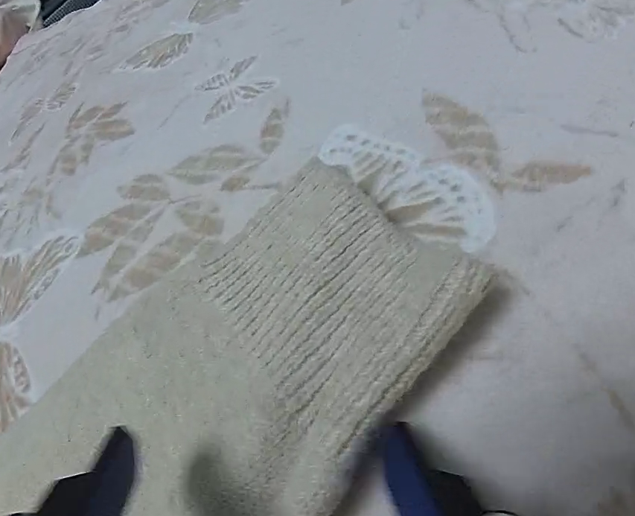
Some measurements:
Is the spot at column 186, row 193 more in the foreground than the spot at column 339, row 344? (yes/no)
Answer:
no
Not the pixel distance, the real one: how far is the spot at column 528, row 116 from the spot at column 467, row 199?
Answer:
About 0.050m apart.
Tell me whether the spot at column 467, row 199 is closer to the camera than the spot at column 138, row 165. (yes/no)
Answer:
yes
